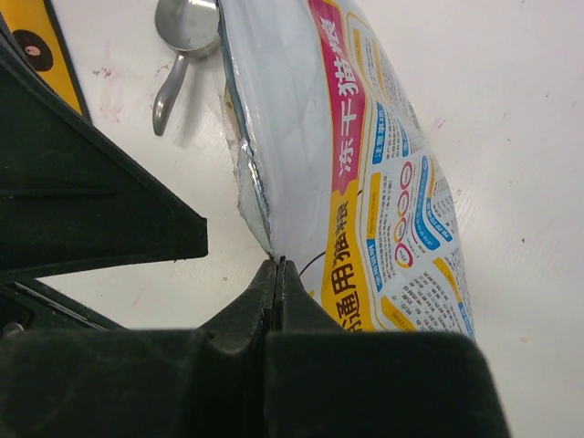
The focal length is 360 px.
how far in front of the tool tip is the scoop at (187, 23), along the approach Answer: 15.0 in.
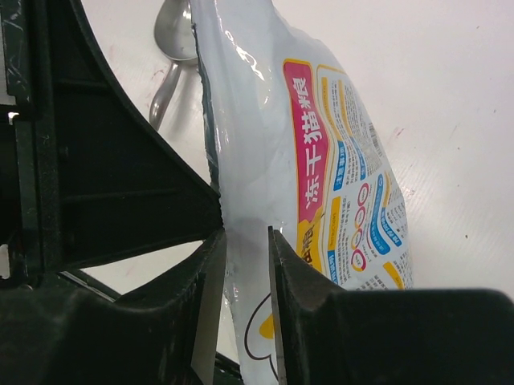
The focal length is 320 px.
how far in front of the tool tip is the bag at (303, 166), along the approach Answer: 1.4 in.
